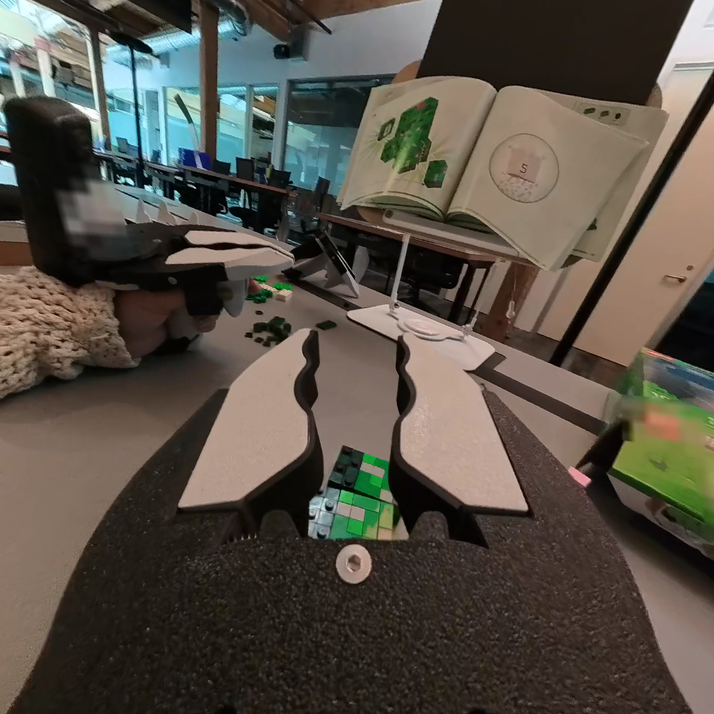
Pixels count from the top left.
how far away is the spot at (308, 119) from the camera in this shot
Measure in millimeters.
4881mm

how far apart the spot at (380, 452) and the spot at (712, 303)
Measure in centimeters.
392.3cm

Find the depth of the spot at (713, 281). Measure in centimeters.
258.7cm

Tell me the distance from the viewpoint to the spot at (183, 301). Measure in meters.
0.242m

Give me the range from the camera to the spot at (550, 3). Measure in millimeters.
368mm

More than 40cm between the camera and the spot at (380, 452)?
no

